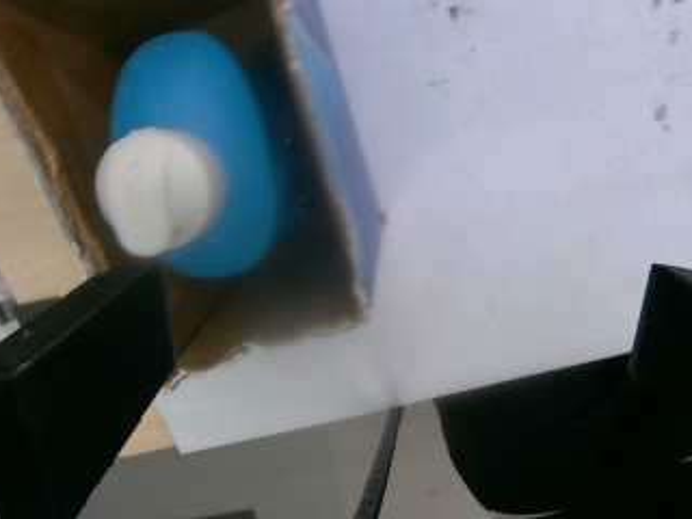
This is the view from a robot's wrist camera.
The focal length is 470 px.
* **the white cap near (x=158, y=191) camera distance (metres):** 0.120
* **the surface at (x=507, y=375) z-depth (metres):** 0.347
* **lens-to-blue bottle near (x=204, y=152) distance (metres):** 0.134
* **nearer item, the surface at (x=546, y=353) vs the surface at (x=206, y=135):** surface at (x=206, y=135)
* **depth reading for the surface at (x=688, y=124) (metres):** 0.287
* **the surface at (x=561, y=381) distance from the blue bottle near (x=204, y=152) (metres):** 0.465
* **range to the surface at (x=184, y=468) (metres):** 1.185
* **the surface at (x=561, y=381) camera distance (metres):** 0.482
